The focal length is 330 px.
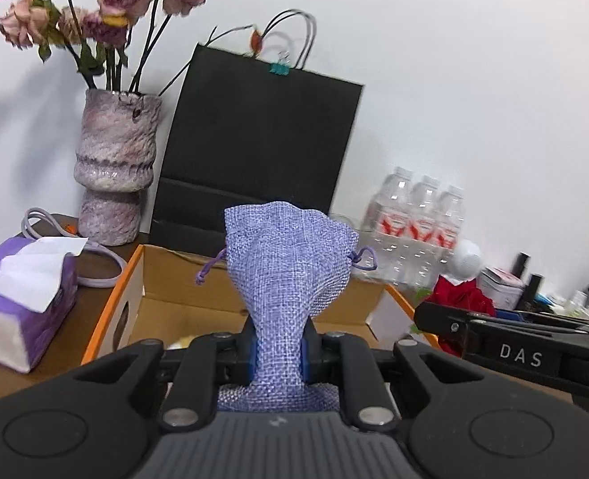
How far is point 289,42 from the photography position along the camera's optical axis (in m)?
0.504

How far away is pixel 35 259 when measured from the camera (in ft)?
0.792

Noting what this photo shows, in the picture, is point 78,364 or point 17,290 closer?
point 17,290

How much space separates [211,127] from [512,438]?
1.543ft

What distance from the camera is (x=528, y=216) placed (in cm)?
69.3

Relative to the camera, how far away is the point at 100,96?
0.381 m

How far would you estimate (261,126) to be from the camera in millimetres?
454

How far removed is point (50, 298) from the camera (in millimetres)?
226

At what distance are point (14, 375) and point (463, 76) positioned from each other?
2.718 feet

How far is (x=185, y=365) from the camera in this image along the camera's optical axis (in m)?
0.079

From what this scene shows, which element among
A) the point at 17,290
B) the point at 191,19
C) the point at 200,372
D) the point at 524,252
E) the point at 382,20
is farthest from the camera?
the point at 524,252

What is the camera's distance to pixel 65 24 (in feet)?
1.024

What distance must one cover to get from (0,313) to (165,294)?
219mm

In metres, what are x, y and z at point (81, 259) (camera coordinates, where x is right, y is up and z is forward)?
(-0.310, -0.030, 0.416)

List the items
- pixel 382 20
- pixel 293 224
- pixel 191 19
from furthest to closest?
pixel 382 20, pixel 191 19, pixel 293 224

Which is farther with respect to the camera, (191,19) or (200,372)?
(191,19)

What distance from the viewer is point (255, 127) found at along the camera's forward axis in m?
0.454

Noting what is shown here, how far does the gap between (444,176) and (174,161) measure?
51.2 cm

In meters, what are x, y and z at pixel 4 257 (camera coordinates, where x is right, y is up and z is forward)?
(-0.280, -0.018, 0.232)

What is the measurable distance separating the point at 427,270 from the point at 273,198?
37.3cm

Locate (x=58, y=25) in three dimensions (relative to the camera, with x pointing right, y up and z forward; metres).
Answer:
(-0.320, 0.296, 0.299)

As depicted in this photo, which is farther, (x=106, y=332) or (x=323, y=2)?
(x=323, y=2)

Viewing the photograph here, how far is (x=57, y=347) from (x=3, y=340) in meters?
0.070
